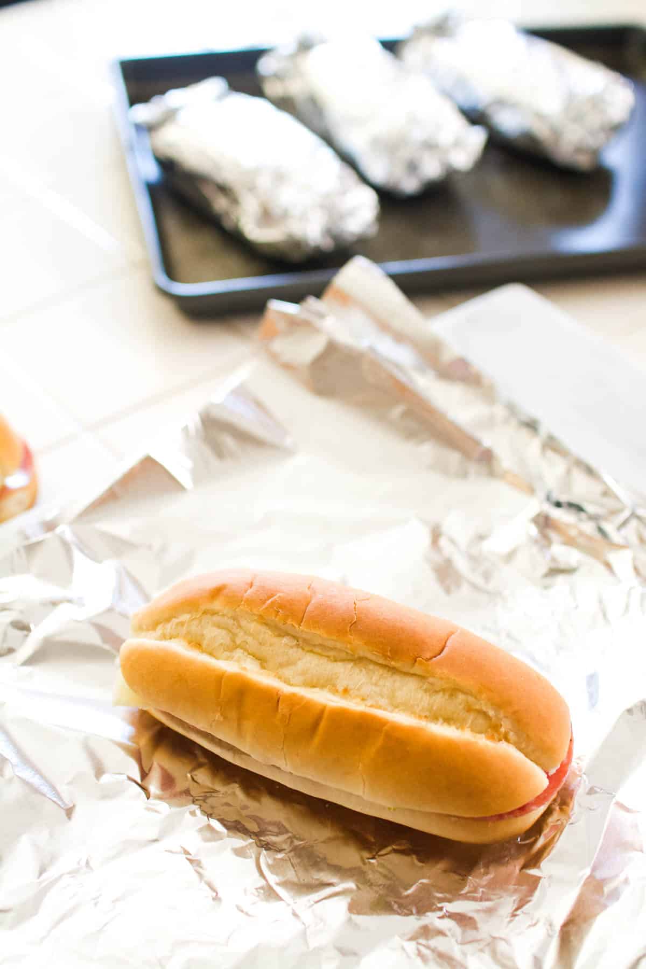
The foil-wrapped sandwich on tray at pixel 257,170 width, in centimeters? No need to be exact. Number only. 7
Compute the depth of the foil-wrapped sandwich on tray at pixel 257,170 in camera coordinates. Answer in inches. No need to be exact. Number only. 28
